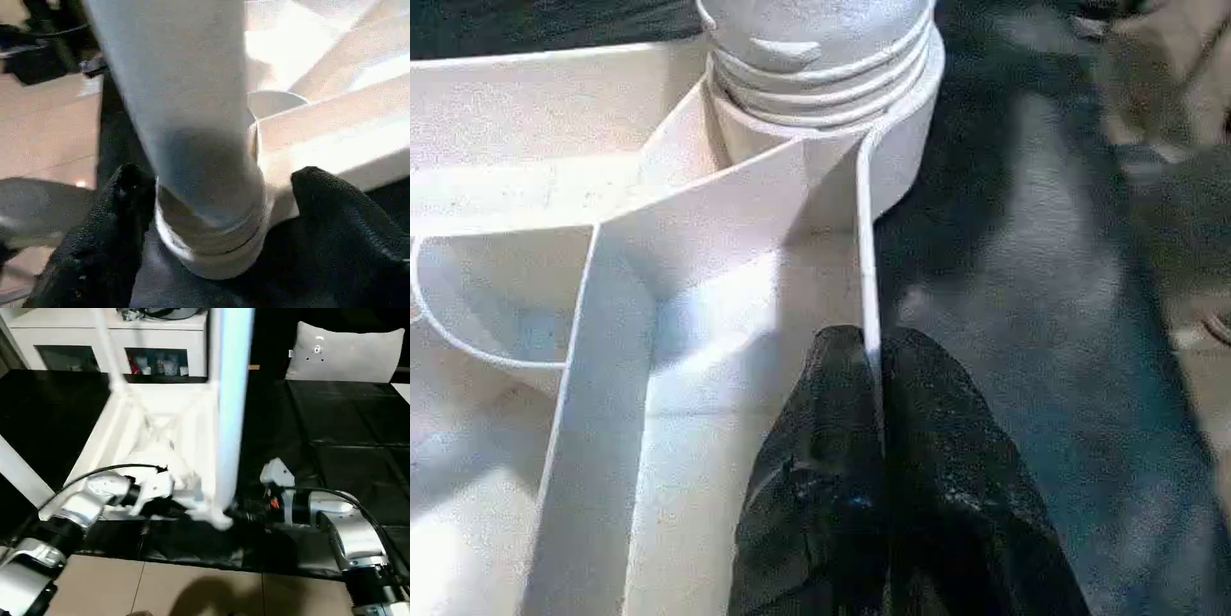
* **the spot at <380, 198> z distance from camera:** 153 mm
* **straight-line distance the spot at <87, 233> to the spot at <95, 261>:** 8 mm
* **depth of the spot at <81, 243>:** 62 mm
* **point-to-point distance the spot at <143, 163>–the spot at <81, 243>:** 130 mm
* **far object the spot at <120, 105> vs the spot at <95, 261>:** The spot at <120, 105>
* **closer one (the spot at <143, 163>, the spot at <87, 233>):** The spot at <87, 233>
